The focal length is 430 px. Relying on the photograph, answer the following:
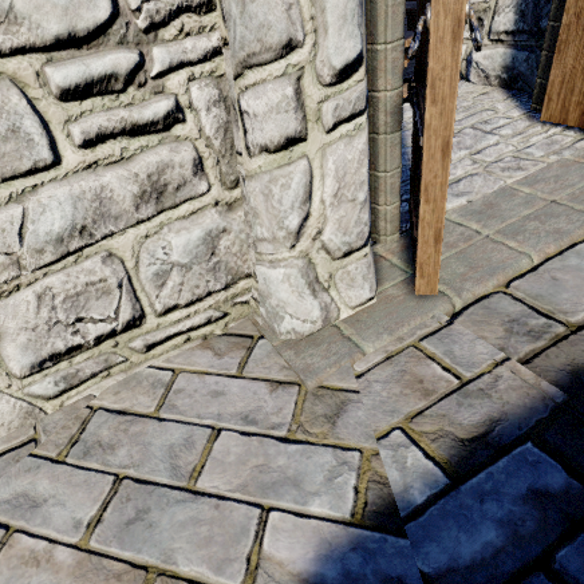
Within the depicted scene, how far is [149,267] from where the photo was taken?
179cm

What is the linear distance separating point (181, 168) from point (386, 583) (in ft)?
5.15

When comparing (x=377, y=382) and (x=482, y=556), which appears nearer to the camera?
(x=482, y=556)

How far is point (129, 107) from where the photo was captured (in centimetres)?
149

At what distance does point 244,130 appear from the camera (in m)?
1.64

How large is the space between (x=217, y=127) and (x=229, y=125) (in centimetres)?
5

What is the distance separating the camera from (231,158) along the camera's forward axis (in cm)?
177

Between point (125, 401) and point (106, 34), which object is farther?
point (125, 401)

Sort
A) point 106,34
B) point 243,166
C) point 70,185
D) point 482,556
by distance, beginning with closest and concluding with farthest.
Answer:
point 482,556 < point 106,34 < point 70,185 < point 243,166

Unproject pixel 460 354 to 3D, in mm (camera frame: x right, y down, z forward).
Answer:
(702, 268, 1829)

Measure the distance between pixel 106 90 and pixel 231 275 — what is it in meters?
0.90

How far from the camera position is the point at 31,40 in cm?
127

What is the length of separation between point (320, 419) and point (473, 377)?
65cm

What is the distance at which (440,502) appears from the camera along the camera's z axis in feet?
4.45

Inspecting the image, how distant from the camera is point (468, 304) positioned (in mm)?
2088

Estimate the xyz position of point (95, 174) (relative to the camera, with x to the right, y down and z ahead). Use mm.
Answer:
(-703, -413, 1525)

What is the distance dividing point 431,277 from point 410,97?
0.90 m

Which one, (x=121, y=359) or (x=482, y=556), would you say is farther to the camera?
(x=121, y=359)

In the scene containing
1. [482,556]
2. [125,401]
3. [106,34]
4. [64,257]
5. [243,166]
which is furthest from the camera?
[125,401]

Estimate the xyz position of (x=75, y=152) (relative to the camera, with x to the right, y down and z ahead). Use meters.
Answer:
(-0.74, -0.47, 1.46)

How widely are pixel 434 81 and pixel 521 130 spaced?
8.21 feet

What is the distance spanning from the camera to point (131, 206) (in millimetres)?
1643

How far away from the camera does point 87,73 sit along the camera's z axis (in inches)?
54.4
